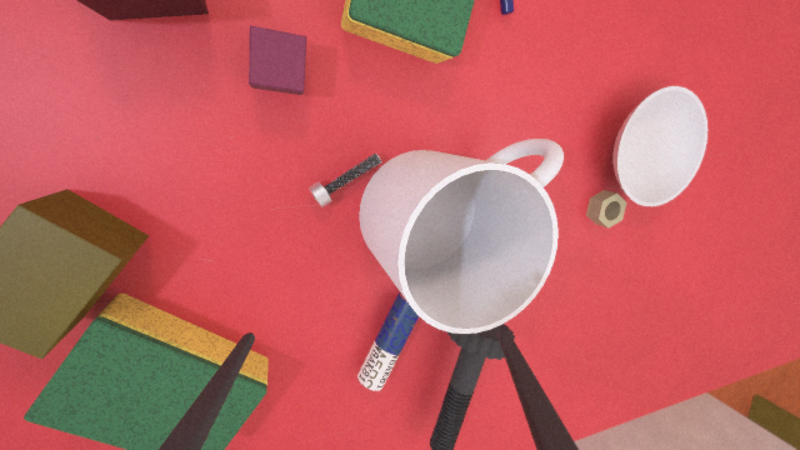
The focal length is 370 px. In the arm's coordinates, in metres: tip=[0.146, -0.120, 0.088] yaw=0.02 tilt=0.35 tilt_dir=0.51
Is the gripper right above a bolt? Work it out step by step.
Bolt: pixel (340, 180)
Where the gripper would land: (327, 229)
Error right in the image ~ 0.010 m
Error up in the image ~ 0.034 m
Image right, in the arm's axes = (cos(yaw), sin(yaw)) = (cos(0.02), sin(0.02)) = (1.000, 0.020)
Image up, in the arm's axes = (-sin(yaw), cos(yaw)) = (-0.020, 1.000)
Move = error right * image right + error up * image up = 0.010 * (1.000, 0.020) + 0.034 * (-0.020, 1.000) = (0.009, 0.034) m
Goal = tip + move = (0.146, -0.120) + (0.009, 0.034) = (0.155, -0.086) m
Length of the move = sqrt(0.009**2 + 0.034**2) = 0.035 m
Lined up (within 0.02 m)? 0.035 >= 0.02, so no
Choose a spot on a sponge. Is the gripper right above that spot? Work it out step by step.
Sponge: pixel (144, 380)
Where the gripper would land: (327, 229)
Error right in the image ~ -0.107 m
Error up in the image ~ -0.064 m
Image right, in the arm's axes = (cos(yaw), sin(yaw)) = (cos(0.02), sin(0.02)) = (1.000, 0.020)
Image up, in the arm's axes = (-sin(yaw), cos(yaw)) = (-0.020, 1.000)
Move = error right * image right + error up * image up = -0.107 * (1.000, 0.020) + (-0.064) * (-0.020, 1.000) = (-0.106, -0.066) m
Goal = tip + move = (0.146, -0.120) + (-0.106, -0.066) = (0.040, -0.186) m
Length of the move = sqrt((-0.106)**2 + (-0.066)**2) = 0.125 m
Lined up (within 0.02 m)? 0.125 >= 0.02, so no
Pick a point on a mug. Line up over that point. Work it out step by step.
Mug: pixel (464, 233)
Where the gripper would land: (327, 229)
Error right in the image ~ 0.100 m
Error up in the image ~ -0.014 m
Image right, in the arm's axes = (cos(yaw), sin(yaw)) = (cos(0.02), sin(0.02)) = (1.000, 0.020)
Image up, in the arm's axes = (-sin(yaw), cos(yaw)) = (-0.020, 1.000)
Move = error right * image right + error up * image up = 0.100 * (1.000, 0.020) + (-0.014) * (-0.020, 1.000) = (0.100, -0.012) m
Goal = tip + move = (0.146, -0.120) + (0.100, -0.012) = (0.246, -0.132) m
Length of the move = sqrt(0.100**2 + (-0.012)**2) = 0.101 m
Lined up already (within 0.02 m)? 0.101 >= 0.02, so no
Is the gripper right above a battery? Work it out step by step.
Battery: pixel (388, 344)
Where the gripper would land: (327, 229)
Error right in the image ~ 0.033 m
Error up in the image ~ -0.084 m
Image right, in the arm's axes = (cos(yaw), sin(yaw)) = (cos(0.02), sin(0.02)) = (1.000, 0.020)
Image up, in the arm's axes = (-sin(yaw), cos(yaw)) = (-0.020, 1.000)
Move = error right * image right + error up * image up = 0.033 * (1.000, 0.020) + (-0.084) * (-0.020, 1.000) = (0.035, -0.083) m
Goal = tip + move = (0.146, -0.120) + (0.035, -0.083) = (0.181, -0.203) m
Length of the move = sqrt(0.035**2 + (-0.083)**2) = 0.090 m
Lined up (within 0.02 m)? 0.090 >= 0.02, so no
